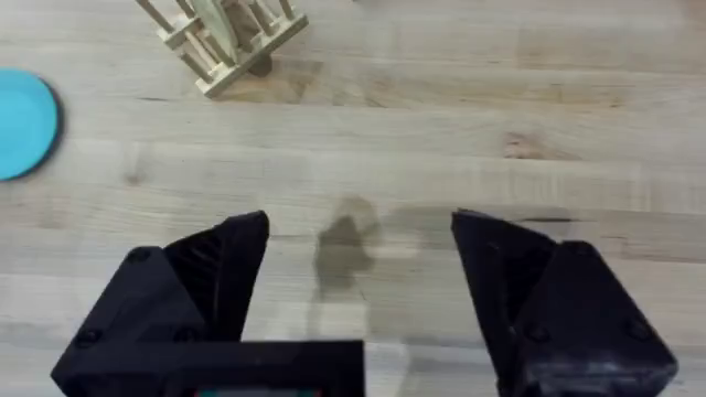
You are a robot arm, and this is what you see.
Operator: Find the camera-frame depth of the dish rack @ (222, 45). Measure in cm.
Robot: It's roughly 35.5 centimetres from the lens.
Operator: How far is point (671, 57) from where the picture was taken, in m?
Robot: Looks like 0.398 metres.
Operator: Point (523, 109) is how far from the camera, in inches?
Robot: It's about 15.6 inches away.
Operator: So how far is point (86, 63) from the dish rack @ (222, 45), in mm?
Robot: Somewhere around 174 millimetres.
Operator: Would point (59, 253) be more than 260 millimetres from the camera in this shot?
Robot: Yep
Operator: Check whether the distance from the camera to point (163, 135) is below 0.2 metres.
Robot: Nope
